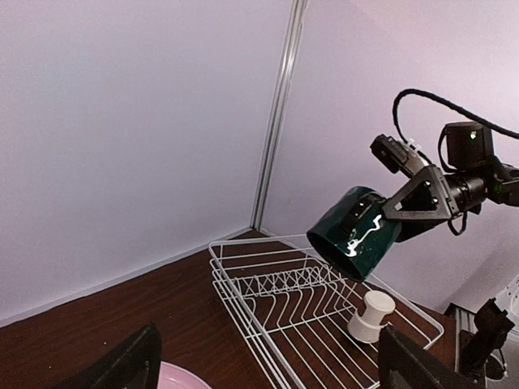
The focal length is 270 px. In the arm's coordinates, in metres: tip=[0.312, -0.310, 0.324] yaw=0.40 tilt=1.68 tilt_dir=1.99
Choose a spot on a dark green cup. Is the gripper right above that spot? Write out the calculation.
Dark green cup: at (352, 237)
Going straight down, the gripper lands: below the image
Gap right in the image ~ 0.087 m
Gap up in the image ~ 0.166 m
Image right, in the arm's axes = (cos(yaw), sin(yaw)) = (cos(0.40), sin(0.40)) = (0.921, 0.389)
Image up, in the arm's axes = (-sin(yaw), cos(yaw)) = (-0.389, 0.921)
Move = gap right * image right + gap up * image up = 0.087 * (0.921, 0.389) + 0.166 * (-0.389, 0.921) = (0.016, 0.187) m
New position = tip + move = (0.312, -0.310) + (0.016, 0.187) = (0.328, -0.123) m
Length of the move = sqrt(0.016**2 + 0.187**2) = 0.188 m
Lined up (within 0.02 m)? 0.188 >= 0.02, so no
